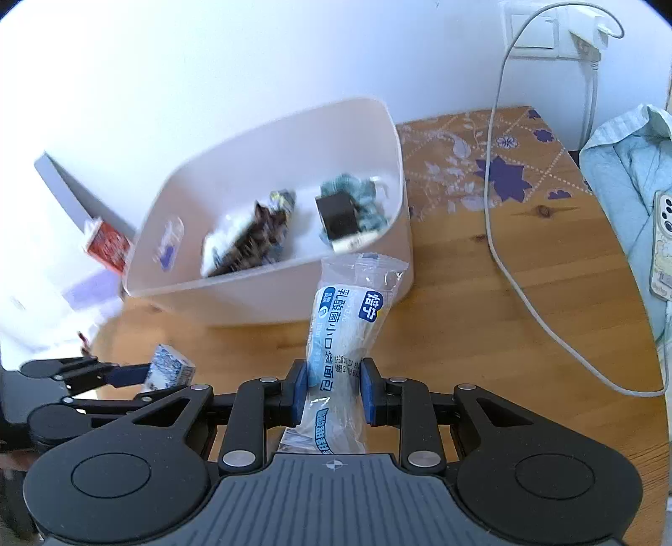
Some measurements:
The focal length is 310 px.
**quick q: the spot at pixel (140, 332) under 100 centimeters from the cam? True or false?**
true

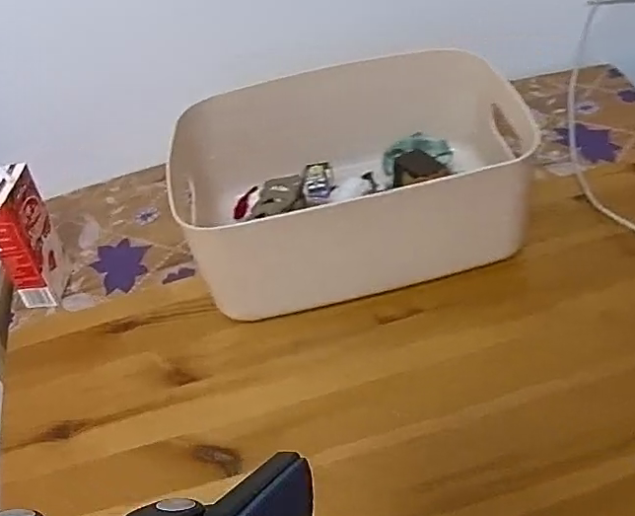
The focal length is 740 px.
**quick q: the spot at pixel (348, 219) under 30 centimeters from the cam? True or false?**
false

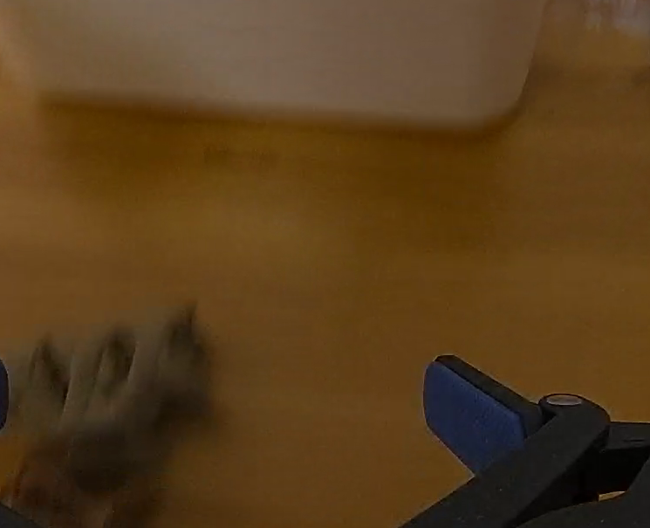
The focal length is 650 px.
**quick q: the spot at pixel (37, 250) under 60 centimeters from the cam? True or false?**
true

